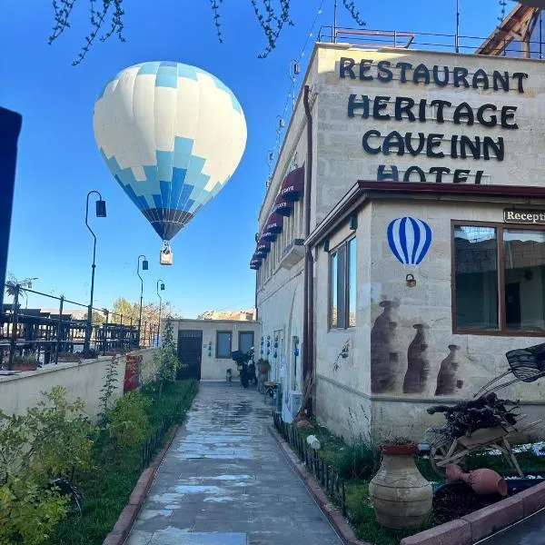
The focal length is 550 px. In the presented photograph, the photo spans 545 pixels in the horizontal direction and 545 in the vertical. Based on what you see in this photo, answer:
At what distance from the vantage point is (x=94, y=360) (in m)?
12.1

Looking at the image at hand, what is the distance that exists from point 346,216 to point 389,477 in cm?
588

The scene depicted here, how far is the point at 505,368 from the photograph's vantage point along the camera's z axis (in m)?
8.78

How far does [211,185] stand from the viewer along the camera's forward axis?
22.8 meters

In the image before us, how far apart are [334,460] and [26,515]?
18.7 ft

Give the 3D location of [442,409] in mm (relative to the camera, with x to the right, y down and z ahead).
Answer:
(2326, 1867, 7543)

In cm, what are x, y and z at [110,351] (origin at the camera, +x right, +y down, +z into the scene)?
(-452, 219, 1539)

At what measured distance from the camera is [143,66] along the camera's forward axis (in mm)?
21078

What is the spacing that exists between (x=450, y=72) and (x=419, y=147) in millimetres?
2669

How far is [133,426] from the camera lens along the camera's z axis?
9.73 m

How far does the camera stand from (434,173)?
52.2 ft

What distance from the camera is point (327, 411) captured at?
1220cm

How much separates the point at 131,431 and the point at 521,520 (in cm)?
645

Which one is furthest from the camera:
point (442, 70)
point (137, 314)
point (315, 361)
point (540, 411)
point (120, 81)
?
point (137, 314)

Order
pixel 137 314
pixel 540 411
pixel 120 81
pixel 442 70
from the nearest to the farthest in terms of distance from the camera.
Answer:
1. pixel 540 411
2. pixel 442 70
3. pixel 120 81
4. pixel 137 314

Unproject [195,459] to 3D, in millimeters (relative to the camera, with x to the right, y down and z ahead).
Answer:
(-1391, 3382, 10008)

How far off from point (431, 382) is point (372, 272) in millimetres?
1975

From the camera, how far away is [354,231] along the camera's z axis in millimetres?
10312

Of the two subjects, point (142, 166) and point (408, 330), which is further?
point (142, 166)

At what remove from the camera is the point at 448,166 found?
1599 centimetres

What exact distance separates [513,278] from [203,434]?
25.3 feet

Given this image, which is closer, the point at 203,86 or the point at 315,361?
the point at 315,361
